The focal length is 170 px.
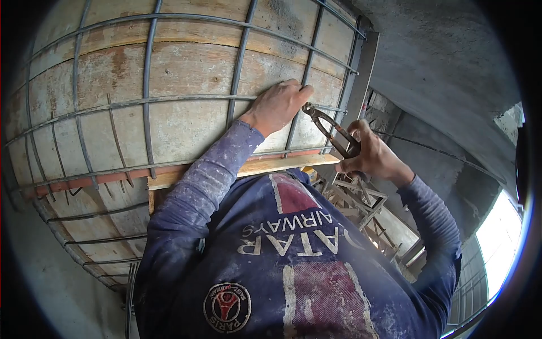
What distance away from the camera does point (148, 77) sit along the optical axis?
0.20 metres

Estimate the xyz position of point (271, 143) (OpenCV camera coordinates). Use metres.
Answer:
(0.017, -0.056, 0.422)

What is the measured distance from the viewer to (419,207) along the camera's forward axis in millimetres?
216

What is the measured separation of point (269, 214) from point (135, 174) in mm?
276

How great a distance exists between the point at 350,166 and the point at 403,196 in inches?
5.17

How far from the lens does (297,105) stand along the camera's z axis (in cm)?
29.0

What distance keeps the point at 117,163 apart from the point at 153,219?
0.14m

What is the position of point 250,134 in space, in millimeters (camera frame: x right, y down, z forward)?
(-24, -53, 290)

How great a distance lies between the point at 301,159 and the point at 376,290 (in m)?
0.41

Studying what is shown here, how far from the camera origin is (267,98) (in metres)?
0.30

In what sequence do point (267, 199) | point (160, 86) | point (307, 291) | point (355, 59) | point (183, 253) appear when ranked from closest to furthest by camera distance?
1. point (307, 291)
2. point (183, 253)
3. point (160, 86)
4. point (267, 199)
5. point (355, 59)

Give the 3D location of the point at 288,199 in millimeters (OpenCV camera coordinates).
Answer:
(41, 58, 293)

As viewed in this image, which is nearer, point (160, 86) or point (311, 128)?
point (160, 86)

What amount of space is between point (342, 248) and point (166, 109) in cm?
34.7

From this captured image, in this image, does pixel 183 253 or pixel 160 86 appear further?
pixel 160 86

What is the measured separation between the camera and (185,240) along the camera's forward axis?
22.3cm

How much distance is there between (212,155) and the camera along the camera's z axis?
0.919ft

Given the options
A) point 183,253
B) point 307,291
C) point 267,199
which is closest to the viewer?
point 307,291

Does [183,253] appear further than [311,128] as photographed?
No

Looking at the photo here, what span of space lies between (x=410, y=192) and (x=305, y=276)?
242mm

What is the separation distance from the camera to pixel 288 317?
0.365ft

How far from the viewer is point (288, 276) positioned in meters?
0.15

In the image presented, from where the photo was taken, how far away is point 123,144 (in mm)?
235
